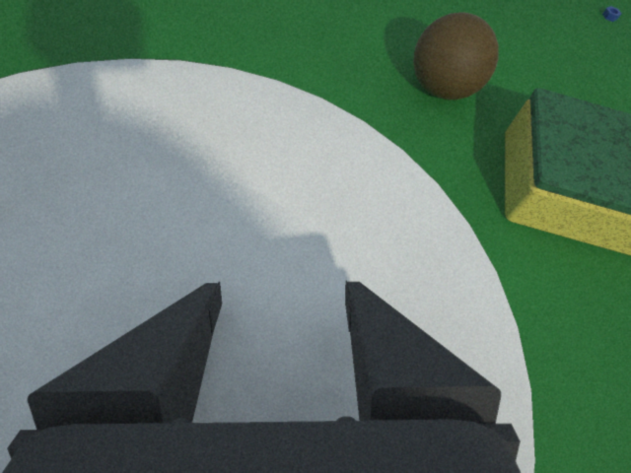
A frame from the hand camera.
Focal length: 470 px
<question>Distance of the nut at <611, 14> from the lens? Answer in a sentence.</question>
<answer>From the lens, the nut at <611, 14> is about 335 mm away.</answer>
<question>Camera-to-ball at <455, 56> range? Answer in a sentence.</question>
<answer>From the lens, the ball at <455, 56> is about 229 mm away.</answer>
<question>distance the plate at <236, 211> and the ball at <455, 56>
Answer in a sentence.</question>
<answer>The estimated distance from the ball at <455, 56> to the plate at <236, 211> is 131 mm.</answer>
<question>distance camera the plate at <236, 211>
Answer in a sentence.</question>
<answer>Along the camera's viewing axis, the plate at <236, 211> is 197 mm out.</answer>
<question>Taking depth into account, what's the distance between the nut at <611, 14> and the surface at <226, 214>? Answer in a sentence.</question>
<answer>The 3D distance between the nut at <611, 14> and the surface at <226, 214> comes to 319 mm.</answer>
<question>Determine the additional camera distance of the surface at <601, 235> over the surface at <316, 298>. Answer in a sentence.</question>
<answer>Behind the surface at <316, 298>, at a greater camera distance, sits the surface at <601, 235>, by 33 mm.</answer>
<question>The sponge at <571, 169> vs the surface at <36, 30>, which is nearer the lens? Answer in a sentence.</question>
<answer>For the sponge at <571, 169> versus the surface at <36, 30>, closer to the camera is the sponge at <571, 169>.</answer>
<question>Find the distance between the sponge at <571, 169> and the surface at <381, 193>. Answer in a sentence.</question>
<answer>A straight line from the sponge at <571, 169> to the surface at <381, 193> would be 82 mm long.</answer>
